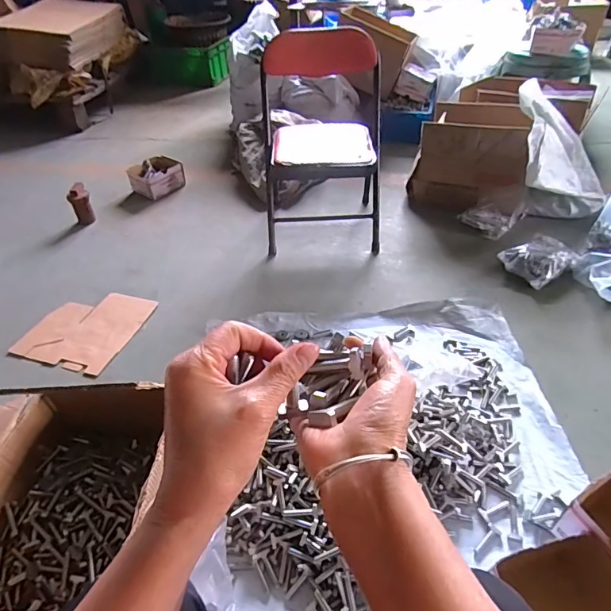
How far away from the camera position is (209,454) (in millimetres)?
234

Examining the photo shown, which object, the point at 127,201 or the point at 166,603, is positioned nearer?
the point at 166,603

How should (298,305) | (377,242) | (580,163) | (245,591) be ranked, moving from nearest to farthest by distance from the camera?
(245,591)
(298,305)
(377,242)
(580,163)

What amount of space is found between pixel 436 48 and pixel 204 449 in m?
2.070

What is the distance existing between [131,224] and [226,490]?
1.432 metres

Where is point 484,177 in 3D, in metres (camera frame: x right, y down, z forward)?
(0.547, -0.392, 1.373)

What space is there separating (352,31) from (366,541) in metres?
1.311

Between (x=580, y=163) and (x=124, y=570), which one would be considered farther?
(x=580, y=163)

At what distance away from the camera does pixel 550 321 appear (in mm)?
1076

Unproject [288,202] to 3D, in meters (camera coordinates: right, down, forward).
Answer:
(-0.060, -0.360, 1.573)

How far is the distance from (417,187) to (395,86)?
0.658 m

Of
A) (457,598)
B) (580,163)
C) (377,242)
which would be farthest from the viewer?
(580,163)

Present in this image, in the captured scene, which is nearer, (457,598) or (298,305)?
(457,598)

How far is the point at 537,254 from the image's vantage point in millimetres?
1166

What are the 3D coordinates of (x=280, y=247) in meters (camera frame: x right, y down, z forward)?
(-0.075, -0.172, 1.346)

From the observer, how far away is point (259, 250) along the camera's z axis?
52.65 inches

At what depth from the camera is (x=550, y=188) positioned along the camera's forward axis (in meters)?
1.268

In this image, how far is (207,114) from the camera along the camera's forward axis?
225.2 centimetres

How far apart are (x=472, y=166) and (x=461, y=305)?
0.541 m

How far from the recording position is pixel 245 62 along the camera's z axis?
73.82 inches

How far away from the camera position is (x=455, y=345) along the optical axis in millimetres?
1006

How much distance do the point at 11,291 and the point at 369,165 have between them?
1052mm

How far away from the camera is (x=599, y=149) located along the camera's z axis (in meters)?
1.758
